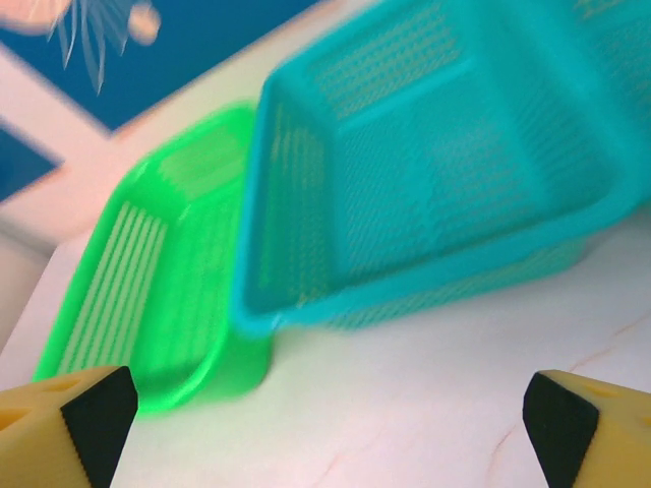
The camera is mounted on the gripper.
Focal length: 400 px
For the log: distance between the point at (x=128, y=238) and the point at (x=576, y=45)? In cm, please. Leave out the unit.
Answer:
52.7
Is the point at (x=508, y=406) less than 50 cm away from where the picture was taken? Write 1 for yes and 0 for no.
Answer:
1
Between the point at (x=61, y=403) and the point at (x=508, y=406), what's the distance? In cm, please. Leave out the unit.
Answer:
26.2
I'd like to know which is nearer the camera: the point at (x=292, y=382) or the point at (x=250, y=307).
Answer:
point at (x=250, y=307)
